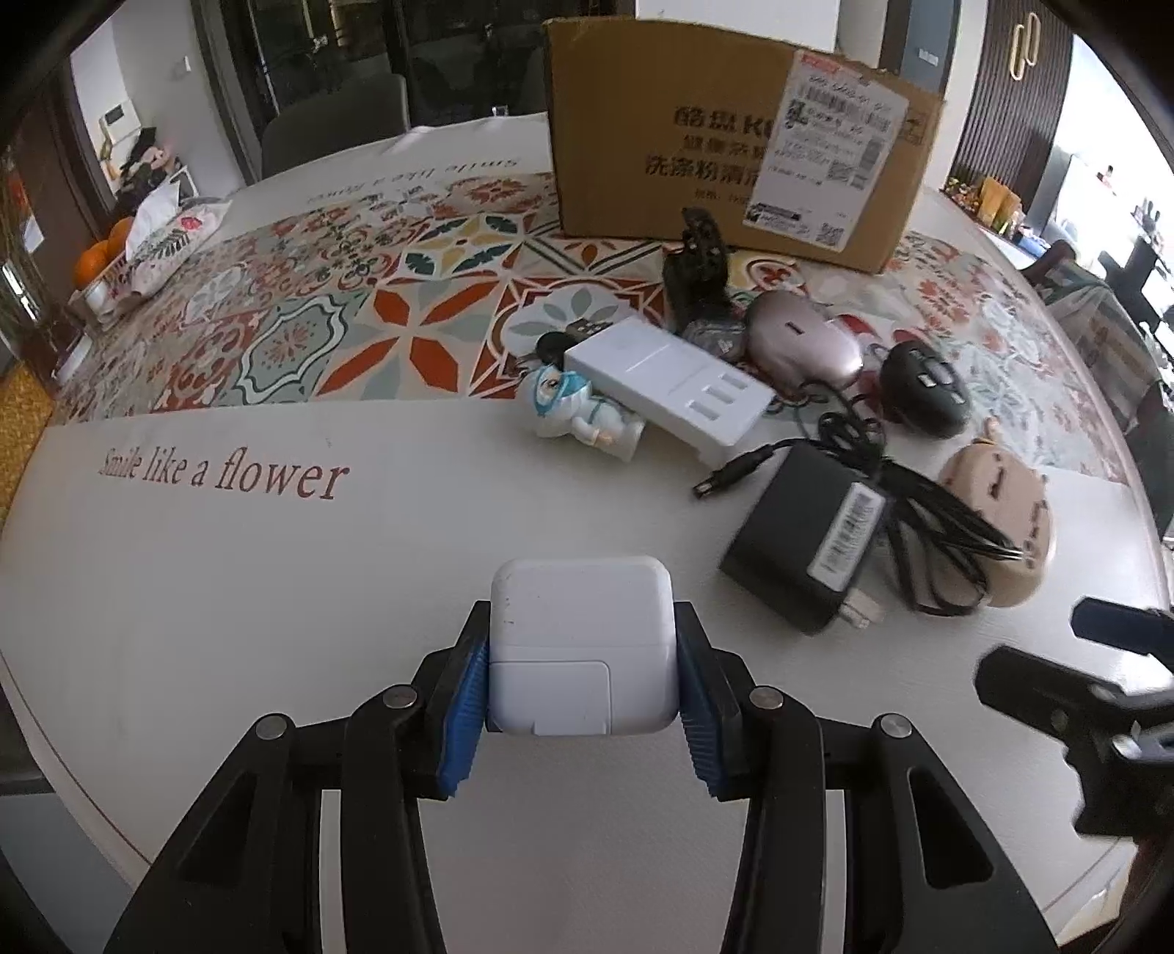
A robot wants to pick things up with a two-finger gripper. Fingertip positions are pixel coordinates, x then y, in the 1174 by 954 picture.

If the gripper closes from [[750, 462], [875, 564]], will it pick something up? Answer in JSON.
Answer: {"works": true}

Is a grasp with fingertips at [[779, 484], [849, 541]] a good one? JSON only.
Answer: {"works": false, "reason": "too_narrow"}

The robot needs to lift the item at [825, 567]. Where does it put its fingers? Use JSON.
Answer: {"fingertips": [[721, 498], [863, 597]]}

